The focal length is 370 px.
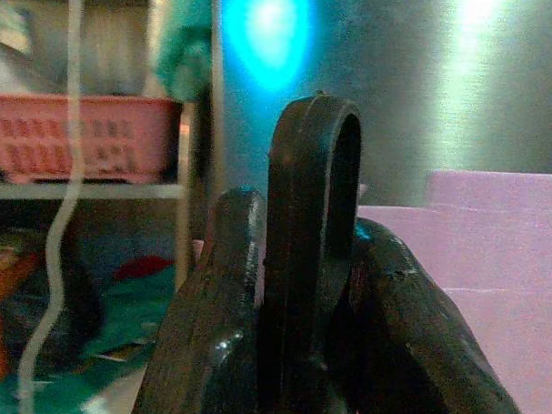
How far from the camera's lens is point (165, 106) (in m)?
0.509

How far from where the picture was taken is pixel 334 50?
0.298 m

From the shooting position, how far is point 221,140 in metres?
0.309

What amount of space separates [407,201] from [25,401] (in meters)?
0.616

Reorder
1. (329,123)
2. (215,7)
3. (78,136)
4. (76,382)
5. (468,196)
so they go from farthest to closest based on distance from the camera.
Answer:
(76,382) → (78,136) → (468,196) → (215,7) → (329,123)

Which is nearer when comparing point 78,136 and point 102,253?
point 78,136

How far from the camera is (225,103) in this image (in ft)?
0.986

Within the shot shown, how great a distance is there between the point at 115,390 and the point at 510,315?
1.878 feet

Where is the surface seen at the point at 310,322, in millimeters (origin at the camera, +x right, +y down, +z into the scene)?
(6, 20, 62)

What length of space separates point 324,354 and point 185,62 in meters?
0.387

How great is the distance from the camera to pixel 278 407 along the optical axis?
66mm

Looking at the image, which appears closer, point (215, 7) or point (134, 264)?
point (215, 7)

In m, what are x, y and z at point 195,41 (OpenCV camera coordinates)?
(-0.081, -0.165, 0.362)

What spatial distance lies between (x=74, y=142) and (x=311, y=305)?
535mm

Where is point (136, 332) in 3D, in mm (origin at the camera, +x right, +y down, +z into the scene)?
(-257, 232, 670)

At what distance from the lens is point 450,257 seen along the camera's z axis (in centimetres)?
34.6

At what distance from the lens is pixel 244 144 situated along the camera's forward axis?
0.307 metres

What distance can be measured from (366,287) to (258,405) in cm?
2.9

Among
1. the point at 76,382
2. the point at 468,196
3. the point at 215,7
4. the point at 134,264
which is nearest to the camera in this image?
the point at 215,7

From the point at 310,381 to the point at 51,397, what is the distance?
0.654 meters

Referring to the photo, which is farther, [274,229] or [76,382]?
[76,382]

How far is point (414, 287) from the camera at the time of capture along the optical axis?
62 millimetres

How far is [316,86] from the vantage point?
0.990 feet
